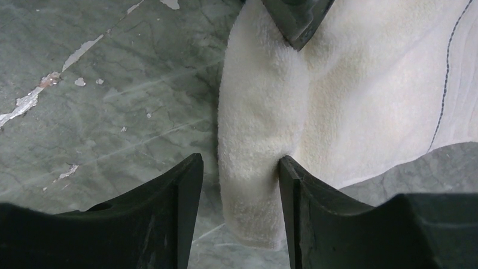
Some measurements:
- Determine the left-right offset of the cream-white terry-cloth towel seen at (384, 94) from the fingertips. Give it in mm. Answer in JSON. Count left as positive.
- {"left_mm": -97}
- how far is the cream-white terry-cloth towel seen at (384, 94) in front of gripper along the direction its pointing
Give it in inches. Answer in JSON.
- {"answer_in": 2.0}
